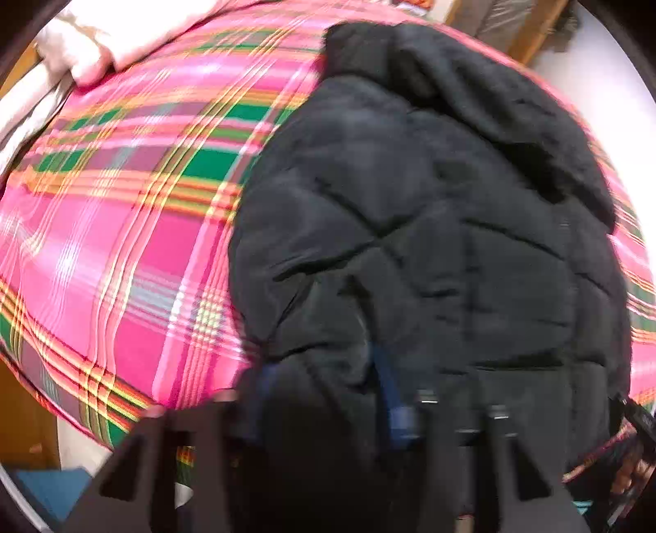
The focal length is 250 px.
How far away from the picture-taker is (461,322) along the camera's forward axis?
126 mm

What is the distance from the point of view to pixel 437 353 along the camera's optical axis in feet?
0.372

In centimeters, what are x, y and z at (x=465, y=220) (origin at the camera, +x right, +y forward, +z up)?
(9.2, 14.0, 3.9)

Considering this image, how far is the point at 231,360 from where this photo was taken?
12.7 cm

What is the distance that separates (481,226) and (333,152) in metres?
0.108

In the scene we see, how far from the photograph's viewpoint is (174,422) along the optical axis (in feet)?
0.208

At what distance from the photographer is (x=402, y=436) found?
61 millimetres

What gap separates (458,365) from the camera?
0.118 metres

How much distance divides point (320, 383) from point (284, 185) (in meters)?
0.098

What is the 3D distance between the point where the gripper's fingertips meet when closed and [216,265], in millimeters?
79

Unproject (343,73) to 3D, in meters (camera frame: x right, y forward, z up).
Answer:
(0.019, 0.178, 0.198)

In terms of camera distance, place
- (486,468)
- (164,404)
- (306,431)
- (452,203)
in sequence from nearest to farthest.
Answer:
(486,468) < (306,431) < (164,404) < (452,203)

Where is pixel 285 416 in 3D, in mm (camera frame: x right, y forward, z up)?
(-14, 84, -51)

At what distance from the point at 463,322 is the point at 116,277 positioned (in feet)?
0.728

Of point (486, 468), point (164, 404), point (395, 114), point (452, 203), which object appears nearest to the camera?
point (486, 468)

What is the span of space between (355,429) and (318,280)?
63 millimetres

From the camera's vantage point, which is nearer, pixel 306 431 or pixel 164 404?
pixel 306 431

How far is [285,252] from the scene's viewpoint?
4.51 inches

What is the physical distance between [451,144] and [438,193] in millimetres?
67

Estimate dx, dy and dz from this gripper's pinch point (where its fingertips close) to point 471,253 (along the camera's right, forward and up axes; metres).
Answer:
(0.091, 0.005, 0.052)

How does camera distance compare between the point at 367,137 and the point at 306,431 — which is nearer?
the point at 306,431

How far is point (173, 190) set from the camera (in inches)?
6.06

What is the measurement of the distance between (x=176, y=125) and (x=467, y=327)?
0.290 meters

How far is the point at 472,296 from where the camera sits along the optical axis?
0.132 metres

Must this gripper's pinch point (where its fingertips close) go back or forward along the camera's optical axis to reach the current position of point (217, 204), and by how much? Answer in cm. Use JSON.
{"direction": "forward", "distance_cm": 2.5}

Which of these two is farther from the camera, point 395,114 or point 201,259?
point 395,114

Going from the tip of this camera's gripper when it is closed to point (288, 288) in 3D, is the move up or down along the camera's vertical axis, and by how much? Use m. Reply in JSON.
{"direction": "up", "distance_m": 0.031}
